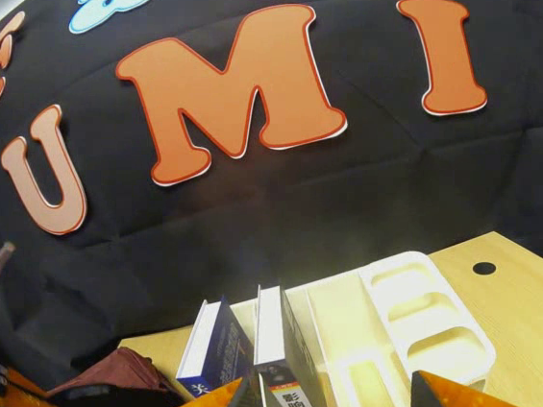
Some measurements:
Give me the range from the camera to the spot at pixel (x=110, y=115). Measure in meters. Its depth is about 0.523 metres.
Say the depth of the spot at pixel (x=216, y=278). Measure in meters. 0.691 metres.
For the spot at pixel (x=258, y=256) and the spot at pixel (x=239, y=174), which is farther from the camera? My answer is the spot at pixel (x=258, y=256).
